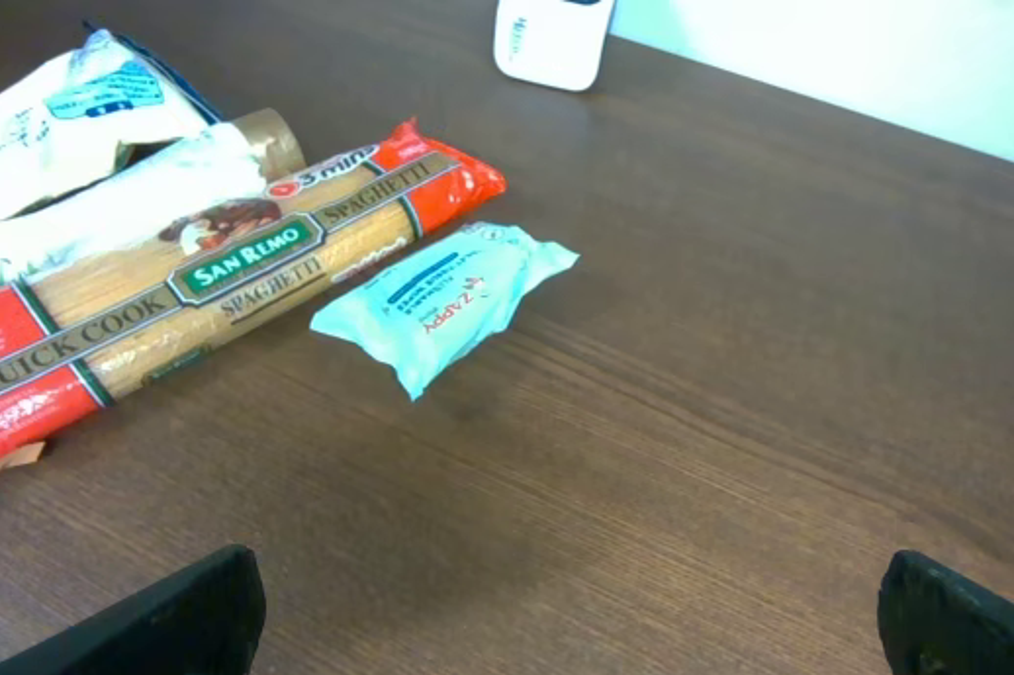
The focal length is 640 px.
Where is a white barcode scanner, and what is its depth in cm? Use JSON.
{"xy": [551, 45], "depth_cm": 52.6}
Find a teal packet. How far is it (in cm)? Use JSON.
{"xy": [439, 302], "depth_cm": 32.4}
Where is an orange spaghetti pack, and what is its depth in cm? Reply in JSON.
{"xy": [73, 335], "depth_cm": 28.8}
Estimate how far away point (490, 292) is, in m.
0.337
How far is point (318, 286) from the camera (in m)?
0.349
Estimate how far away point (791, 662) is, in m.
0.266
